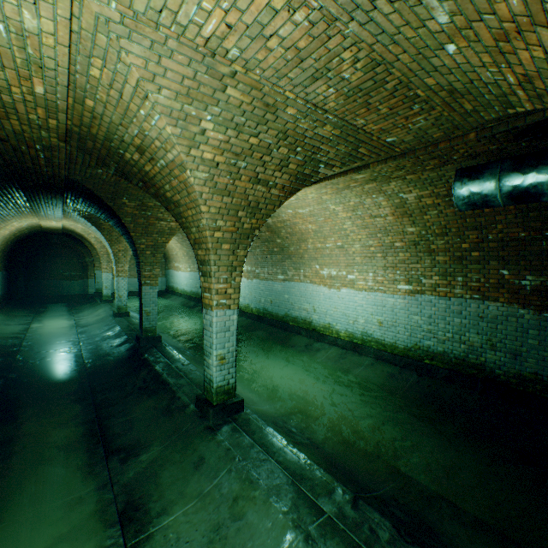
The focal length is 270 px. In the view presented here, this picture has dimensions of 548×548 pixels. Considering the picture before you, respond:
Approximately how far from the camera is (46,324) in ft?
42.1

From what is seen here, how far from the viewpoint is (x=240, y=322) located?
12.6 m

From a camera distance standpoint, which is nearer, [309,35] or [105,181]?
[309,35]

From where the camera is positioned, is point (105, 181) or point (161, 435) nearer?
point (161, 435)

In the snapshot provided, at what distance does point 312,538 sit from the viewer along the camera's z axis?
2.61 m

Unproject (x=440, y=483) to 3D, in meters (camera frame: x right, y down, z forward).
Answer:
(2.36, 2.97, 3.89)

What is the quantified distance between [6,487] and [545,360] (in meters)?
8.77

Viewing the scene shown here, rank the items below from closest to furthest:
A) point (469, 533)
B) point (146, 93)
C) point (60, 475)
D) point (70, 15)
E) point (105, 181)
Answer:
point (70, 15)
point (146, 93)
point (469, 533)
point (60, 475)
point (105, 181)

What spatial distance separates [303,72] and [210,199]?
1945 millimetres

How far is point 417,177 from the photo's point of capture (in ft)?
17.3

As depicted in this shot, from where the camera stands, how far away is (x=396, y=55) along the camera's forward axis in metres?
2.26

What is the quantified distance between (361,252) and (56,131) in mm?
6931

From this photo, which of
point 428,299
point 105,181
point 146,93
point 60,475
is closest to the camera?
point 146,93

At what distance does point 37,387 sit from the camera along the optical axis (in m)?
6.59

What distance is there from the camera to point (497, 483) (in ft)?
12.8

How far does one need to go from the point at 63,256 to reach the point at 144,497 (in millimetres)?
20957

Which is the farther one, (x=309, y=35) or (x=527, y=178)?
(x=527, y=178)

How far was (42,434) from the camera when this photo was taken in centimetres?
483

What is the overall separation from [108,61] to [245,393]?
5.84m

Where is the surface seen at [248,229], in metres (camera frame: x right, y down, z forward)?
(-0.41, -0.72, 4.49)

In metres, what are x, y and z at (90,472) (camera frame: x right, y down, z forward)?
(-2.68, 2.89, 3.99)

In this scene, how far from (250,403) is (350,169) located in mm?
4902

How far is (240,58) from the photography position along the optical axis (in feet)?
7.79
